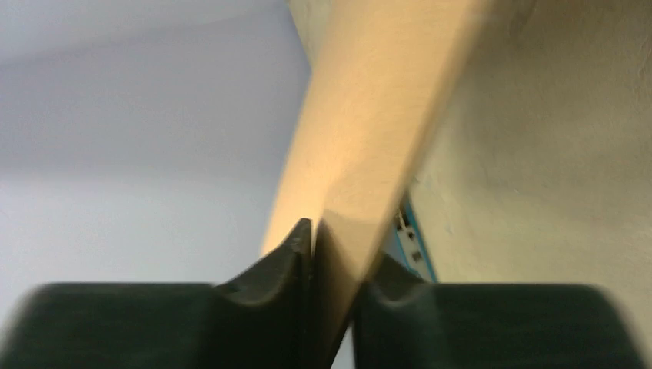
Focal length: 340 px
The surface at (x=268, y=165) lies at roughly 79.1cm from the camera.
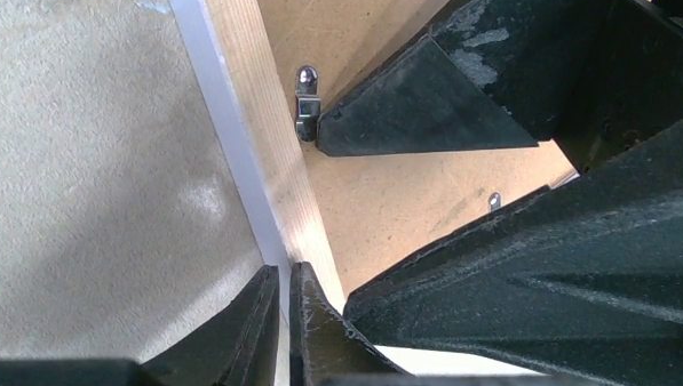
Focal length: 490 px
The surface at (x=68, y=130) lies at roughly 12.0cm from the camera.
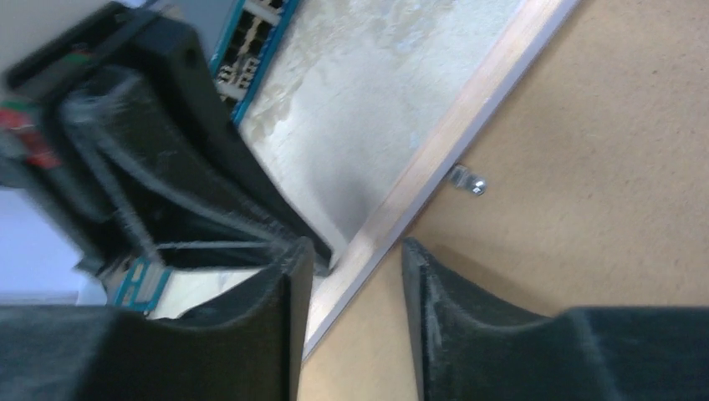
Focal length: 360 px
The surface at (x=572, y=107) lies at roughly 12.6cm from the camera.
